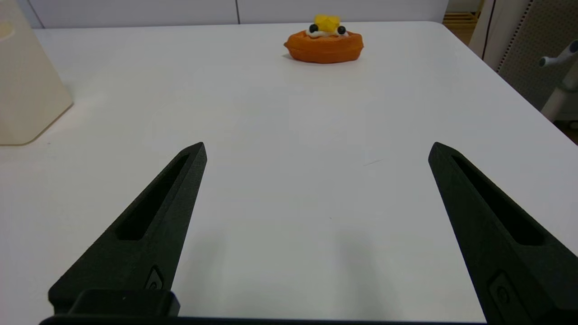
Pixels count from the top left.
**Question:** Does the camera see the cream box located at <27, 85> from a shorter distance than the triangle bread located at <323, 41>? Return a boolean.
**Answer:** True

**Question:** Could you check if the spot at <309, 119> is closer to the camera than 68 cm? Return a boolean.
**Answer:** True

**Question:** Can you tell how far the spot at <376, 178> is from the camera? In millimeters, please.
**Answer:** 237

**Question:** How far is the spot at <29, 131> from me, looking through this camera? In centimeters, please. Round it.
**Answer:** 28

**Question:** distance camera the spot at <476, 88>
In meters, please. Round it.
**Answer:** 0.36

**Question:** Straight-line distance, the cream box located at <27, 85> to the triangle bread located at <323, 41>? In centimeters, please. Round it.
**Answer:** 34

